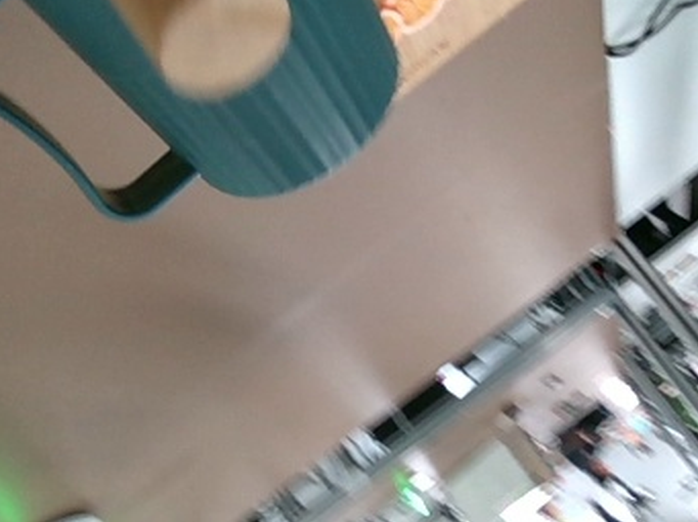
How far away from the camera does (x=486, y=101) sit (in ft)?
2.833

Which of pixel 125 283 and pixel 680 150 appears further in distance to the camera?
pixel 680 150

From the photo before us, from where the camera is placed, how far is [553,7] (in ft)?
2.572

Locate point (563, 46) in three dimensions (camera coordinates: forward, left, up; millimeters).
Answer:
(860, -233, 232)

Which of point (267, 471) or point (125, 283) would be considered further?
point (267, 471)

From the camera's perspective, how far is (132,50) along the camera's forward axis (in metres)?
0.196

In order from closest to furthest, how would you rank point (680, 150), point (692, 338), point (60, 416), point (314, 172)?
1. point (314, 172)
2. point (60, 416)
3. point (680, 150)
4. point (692, 338)

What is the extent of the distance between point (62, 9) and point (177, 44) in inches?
2.68

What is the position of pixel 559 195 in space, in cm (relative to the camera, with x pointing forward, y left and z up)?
(124.6, -33.5, 10.4)

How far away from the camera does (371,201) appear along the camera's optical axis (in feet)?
2.948

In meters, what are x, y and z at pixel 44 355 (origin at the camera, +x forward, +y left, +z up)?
(0.766, 0.280, -0.089)

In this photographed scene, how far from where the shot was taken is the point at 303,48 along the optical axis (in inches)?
8.47

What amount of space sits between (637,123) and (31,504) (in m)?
1.001

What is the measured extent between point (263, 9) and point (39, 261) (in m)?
0.570

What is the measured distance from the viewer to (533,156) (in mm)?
1060

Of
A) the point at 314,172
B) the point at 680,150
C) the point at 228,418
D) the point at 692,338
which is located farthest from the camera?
the point at 692,338

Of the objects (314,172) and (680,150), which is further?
(680,150)

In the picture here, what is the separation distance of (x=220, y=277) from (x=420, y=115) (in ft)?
0.862

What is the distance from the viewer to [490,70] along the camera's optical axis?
81.7 centimetres

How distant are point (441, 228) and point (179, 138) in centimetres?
86.5

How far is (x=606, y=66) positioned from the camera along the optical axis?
3.169ft

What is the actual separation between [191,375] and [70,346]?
0.228m

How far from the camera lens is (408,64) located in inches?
27.26
